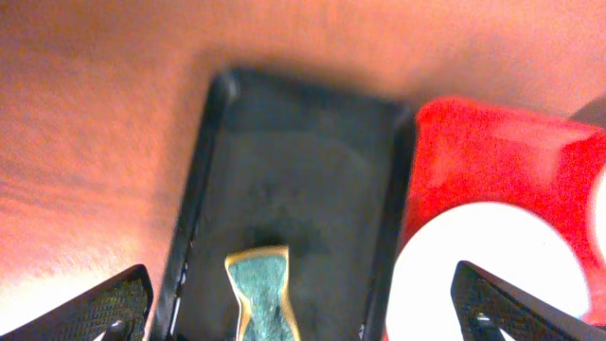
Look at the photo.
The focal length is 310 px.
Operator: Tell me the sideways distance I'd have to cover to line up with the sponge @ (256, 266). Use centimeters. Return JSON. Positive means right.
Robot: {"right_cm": -4.1}
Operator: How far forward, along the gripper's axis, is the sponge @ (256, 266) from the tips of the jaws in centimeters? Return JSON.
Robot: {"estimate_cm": 12.8}
